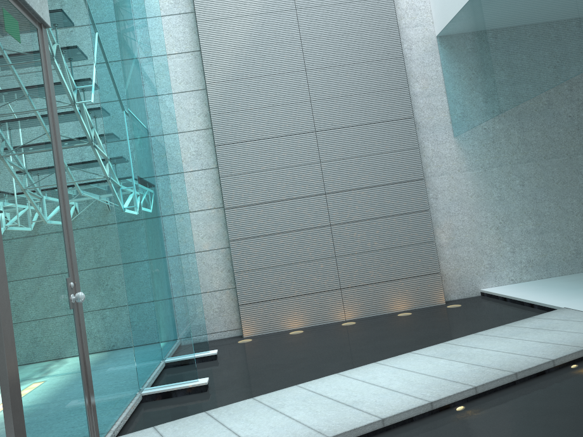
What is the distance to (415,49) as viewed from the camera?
5.79m

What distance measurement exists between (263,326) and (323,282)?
709 millimetres

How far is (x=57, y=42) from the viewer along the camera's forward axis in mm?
2924

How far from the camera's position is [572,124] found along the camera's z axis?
5.88 meters

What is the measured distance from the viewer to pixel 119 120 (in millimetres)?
3676

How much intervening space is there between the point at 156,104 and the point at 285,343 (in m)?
2.28

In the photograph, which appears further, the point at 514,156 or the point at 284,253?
the point at 514,156

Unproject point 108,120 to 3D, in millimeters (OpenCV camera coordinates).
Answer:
(-1208, -647, 3673)

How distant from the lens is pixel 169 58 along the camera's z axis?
561cm

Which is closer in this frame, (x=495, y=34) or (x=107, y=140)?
(x=107, y=140)

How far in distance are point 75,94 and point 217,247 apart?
269cm

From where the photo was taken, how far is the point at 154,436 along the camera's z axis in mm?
2690

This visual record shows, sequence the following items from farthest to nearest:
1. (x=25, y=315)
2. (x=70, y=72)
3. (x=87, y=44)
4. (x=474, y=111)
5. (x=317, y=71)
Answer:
1. (x=317, y=71)
2. (x=474, y=111)
3. (x=87, y=44)
4. (x=70, y=72)
5. (x=25, y=315)

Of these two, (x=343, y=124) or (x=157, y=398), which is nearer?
(x=157, y=398)

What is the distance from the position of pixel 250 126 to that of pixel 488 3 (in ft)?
7.77

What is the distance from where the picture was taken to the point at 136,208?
366 cm

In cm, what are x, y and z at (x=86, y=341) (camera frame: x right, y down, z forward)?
(-98, 58, 268)

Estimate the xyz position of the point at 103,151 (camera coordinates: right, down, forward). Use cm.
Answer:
(-121, -43, 358)

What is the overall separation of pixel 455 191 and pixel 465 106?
89 cm

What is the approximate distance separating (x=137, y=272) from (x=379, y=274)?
262 centimetres

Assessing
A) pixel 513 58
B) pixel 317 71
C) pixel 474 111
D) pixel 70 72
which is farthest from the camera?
pixel 317 71

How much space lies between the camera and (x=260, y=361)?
4.25m

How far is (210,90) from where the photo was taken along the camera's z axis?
545cm
